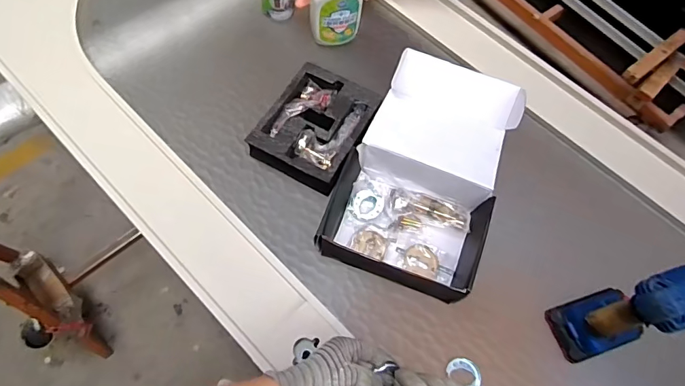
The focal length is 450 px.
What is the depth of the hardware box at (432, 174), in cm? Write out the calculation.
Edges: (468, 68), (386, 278)
Physical span ≈ 36.1 cm
Span in the image = sqrt((468 - 386)^2 + (278 - 68)^2) = 225 px
Distance from the camera = focal length * physical span / span in the image = 450 * 36.1 / 225 = 72.2 cm
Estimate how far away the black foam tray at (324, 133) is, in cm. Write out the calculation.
Edges: (338, 74), (283, 173)
Physical span ≈ 18.7 cm
Span in the image = sqrt((338 - 283)^2 + (173 - 74)^2) = 113 px
Distance from the camera = focal length * physical span / span in the image = 450 * 18.7 / 113 = 74.5 cm
